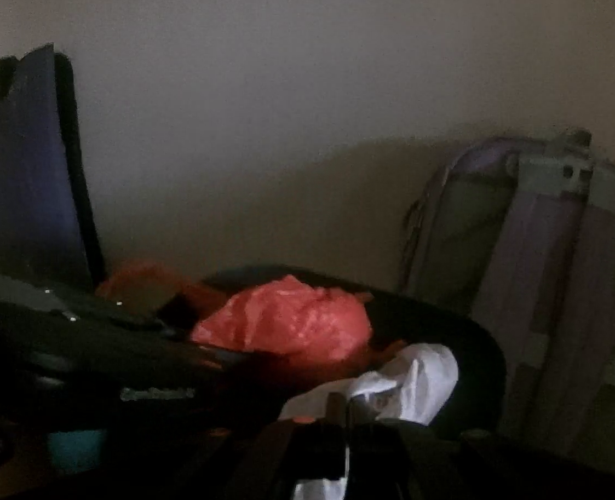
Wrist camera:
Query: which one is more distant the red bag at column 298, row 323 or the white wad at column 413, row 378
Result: the red bag
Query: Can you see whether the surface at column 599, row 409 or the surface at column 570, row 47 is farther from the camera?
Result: the surface at column 570, row 47
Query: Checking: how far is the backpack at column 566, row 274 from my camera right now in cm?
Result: ~34.8 centimetres
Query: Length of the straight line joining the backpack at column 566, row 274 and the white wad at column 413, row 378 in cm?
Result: ~29.8 centimetres
